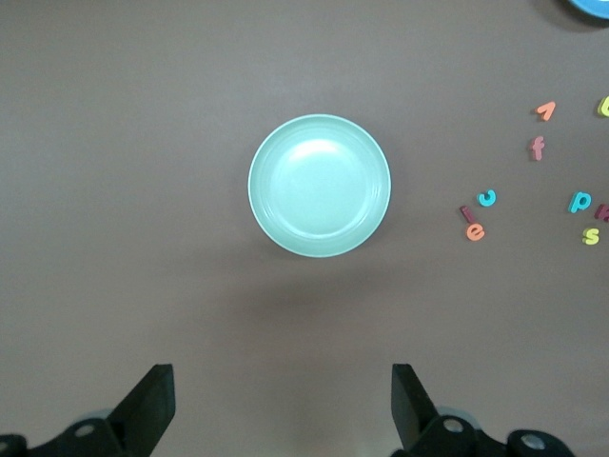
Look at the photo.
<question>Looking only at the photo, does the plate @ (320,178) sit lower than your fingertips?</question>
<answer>no</answer>
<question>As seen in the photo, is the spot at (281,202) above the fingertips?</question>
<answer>yes</answer>
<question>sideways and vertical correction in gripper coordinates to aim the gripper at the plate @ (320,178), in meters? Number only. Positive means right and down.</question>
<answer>[0.03, -0.11]</answer>
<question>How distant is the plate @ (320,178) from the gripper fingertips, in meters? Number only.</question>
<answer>0.39</answer>
